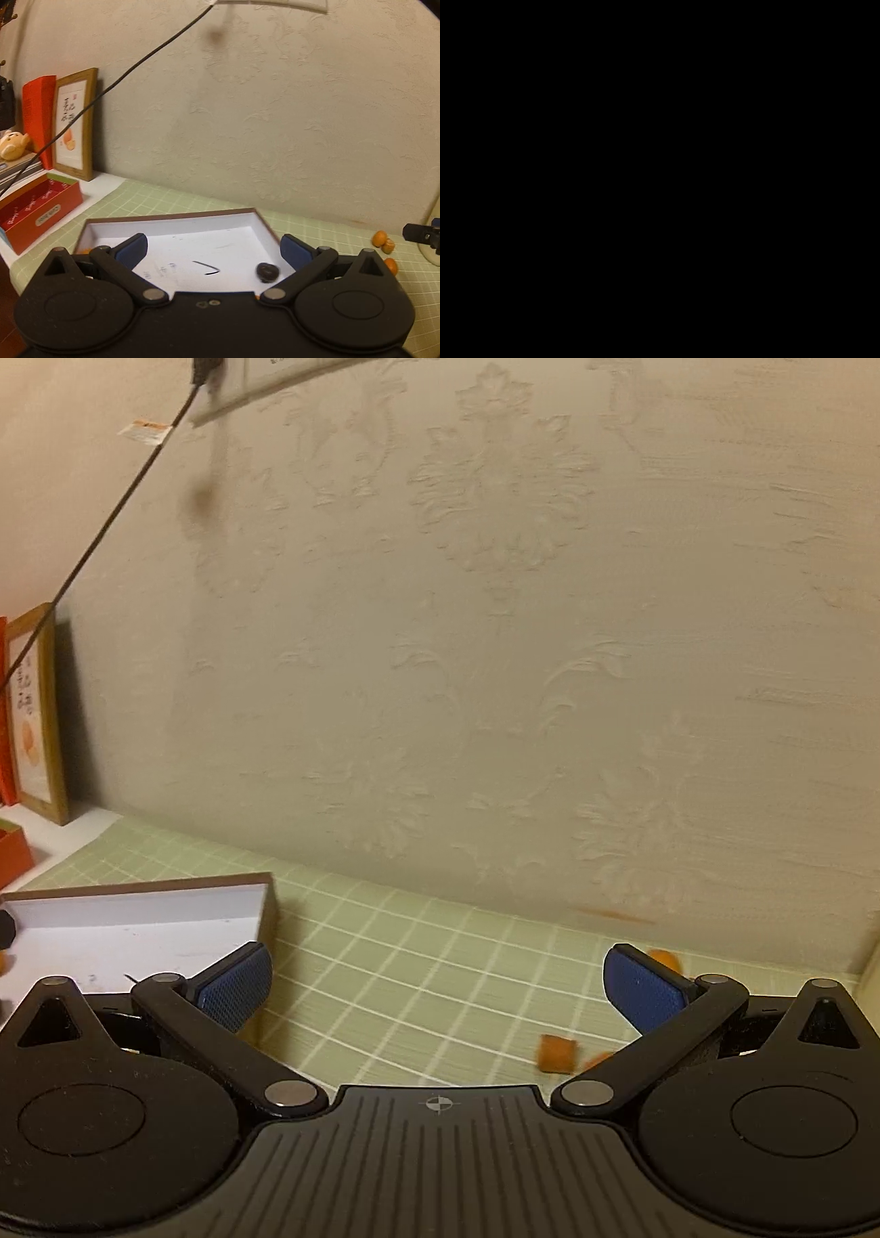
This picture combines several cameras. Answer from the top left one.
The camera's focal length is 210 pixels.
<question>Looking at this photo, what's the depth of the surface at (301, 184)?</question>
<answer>17.7 in</answer>
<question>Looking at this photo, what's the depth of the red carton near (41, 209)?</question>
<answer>12.1 in</answer>
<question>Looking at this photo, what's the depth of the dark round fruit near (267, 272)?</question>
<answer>10.9 in</answer>
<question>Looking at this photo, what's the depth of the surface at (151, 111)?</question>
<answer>19.3 in</answer>
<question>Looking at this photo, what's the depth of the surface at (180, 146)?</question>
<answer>19.9 in</answer>
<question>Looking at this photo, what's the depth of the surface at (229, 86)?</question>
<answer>16.2 in</answer>
